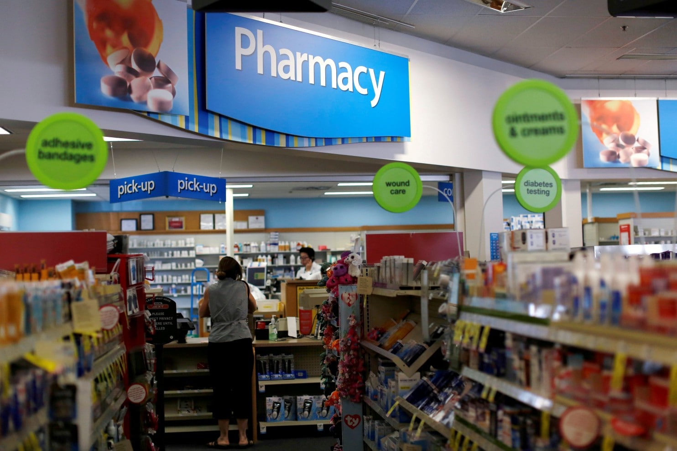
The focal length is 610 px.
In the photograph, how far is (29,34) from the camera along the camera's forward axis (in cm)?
487

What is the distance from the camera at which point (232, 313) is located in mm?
6066

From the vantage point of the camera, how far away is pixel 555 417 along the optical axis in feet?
6.88

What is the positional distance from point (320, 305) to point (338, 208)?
838 cm

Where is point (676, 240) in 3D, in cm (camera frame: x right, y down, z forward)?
(175, 8, 315)

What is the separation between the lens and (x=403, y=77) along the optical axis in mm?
7641

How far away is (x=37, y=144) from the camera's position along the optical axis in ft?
8.97

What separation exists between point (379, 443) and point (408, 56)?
17.0 ft

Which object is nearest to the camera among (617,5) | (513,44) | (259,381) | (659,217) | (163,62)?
(617,5)

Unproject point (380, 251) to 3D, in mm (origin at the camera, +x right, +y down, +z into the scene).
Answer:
(358, 224, 5168)

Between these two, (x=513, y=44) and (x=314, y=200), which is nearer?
(x=513, y=44)

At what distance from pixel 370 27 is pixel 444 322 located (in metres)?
4.82

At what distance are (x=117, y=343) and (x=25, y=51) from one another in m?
2.85

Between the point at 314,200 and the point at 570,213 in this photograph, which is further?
the point at 314,200

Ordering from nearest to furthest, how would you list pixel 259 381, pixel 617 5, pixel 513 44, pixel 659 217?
pixel 617 5, pixel 259 381, pixel 513 44, pixel 659 217

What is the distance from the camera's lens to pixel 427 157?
7859 mm

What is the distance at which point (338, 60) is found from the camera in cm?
697

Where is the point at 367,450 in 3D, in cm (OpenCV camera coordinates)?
(22, 176, 477)

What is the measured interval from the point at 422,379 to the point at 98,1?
13.3ft

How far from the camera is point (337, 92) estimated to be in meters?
6.98

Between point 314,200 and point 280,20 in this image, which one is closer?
point 280,20

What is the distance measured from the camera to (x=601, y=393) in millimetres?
1747

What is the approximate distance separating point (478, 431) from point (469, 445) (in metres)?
0.17
